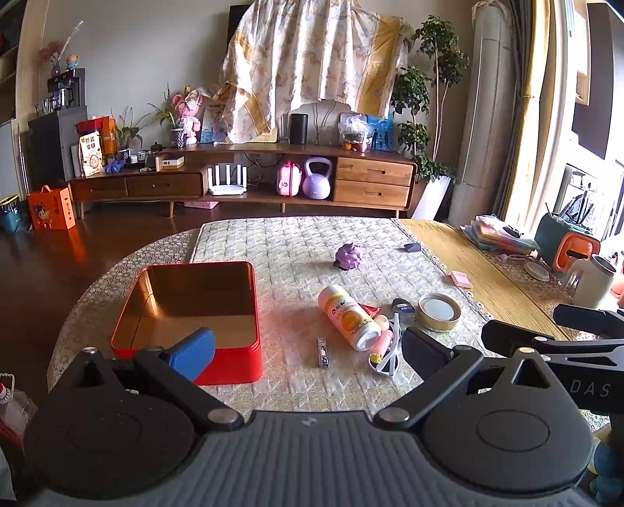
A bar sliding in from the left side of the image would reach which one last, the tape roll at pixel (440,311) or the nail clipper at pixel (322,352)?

the tape roll

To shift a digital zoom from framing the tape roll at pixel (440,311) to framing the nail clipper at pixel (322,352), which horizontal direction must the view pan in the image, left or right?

left

